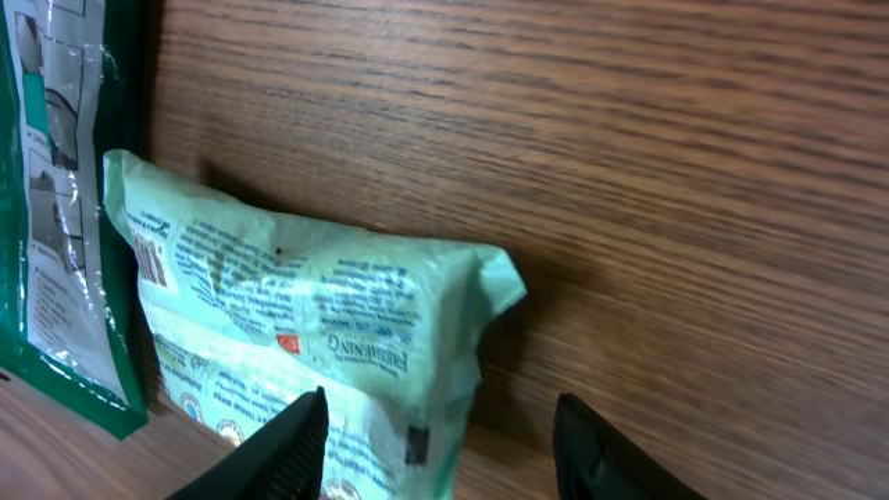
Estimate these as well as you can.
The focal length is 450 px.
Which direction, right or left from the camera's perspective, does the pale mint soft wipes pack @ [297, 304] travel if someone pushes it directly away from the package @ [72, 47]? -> right
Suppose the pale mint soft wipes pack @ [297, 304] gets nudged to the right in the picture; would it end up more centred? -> yes
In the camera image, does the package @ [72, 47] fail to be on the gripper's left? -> no
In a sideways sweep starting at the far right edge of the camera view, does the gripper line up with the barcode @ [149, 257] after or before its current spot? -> after
